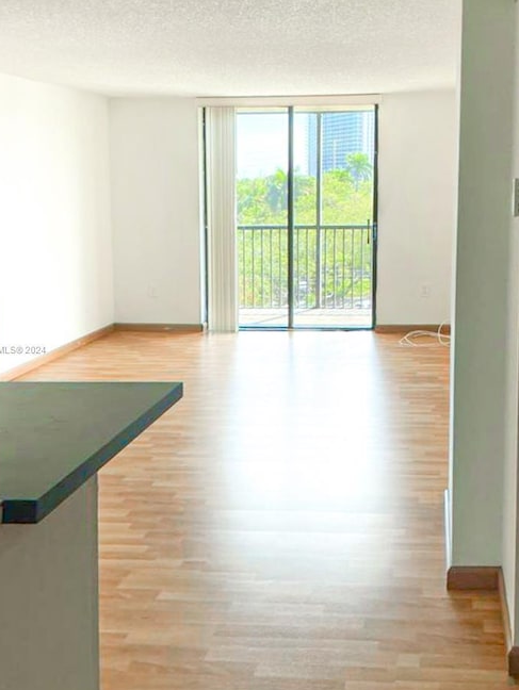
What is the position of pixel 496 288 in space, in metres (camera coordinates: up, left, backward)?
(0.19, -0.80, -3.54)

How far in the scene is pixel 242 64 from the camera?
7309mm

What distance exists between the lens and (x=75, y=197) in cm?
932

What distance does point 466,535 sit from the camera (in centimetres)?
364

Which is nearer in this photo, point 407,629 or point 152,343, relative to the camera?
point 407,629

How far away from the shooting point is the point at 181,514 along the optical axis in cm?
455

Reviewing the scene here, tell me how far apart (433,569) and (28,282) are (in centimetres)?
507

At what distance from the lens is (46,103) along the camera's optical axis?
858 centimetres

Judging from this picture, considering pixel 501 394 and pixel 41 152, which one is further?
pixel 41 152

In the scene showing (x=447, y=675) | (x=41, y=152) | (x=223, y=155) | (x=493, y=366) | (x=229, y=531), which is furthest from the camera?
(x=223, y=155)

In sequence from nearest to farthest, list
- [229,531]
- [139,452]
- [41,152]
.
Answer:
1. [229,531]
2. [139,452]
3. [41,152]

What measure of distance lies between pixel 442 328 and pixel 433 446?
4.59 meters

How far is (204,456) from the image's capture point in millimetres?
5565

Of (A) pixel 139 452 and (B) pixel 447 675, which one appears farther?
(A) pixel 139 452

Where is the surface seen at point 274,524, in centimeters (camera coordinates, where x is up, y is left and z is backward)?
(-76, -6, -443)

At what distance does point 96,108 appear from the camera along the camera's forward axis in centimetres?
992

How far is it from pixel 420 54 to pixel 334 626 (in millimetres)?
4588

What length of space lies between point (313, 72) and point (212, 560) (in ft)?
15.9

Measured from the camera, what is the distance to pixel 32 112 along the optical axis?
27.2ft

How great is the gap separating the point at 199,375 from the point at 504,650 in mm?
4974

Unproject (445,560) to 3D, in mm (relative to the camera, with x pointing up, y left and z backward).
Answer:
(-806, -696, -3923)

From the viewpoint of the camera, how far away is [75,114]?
9319mm

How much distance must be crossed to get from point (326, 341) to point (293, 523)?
17.3 ft
